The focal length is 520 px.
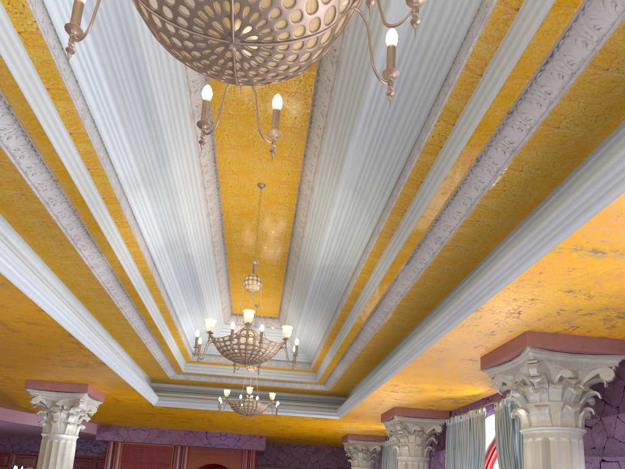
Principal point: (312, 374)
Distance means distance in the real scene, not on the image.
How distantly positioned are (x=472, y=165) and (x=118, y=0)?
8.11ft

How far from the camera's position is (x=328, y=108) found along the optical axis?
14.3ft

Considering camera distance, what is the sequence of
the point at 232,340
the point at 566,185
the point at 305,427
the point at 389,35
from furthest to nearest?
the point at 305,427
the point at 232,340
the point at 566,185
the point at 389,35

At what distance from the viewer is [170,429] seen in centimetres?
1561

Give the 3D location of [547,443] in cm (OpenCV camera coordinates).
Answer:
(231, 67, 514)

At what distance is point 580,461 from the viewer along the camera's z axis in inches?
201

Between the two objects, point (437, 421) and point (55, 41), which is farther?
point (437, 421)

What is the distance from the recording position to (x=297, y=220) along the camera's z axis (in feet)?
21.1

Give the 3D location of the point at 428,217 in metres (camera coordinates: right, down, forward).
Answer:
(0.97, -1.31, 4.35)

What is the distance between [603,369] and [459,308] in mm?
1674

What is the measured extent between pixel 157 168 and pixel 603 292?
13.0 feet

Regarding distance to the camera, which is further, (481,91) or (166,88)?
(166,88)

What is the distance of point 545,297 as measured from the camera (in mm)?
4190

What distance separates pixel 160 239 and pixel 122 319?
1.61 metres

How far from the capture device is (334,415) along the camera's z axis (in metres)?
11.5

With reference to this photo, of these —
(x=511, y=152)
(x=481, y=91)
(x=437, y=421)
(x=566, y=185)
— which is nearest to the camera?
(x=481, y=91)

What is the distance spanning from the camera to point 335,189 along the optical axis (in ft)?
16.5

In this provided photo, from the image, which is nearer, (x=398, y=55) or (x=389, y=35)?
(x=389, y=35)

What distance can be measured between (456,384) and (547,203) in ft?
12.8

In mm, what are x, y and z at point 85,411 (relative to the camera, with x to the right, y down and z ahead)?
(-4145, 670, 9530)

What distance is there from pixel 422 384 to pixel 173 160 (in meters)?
4.57

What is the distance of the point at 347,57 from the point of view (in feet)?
12.3

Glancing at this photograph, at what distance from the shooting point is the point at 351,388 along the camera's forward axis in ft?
35.9
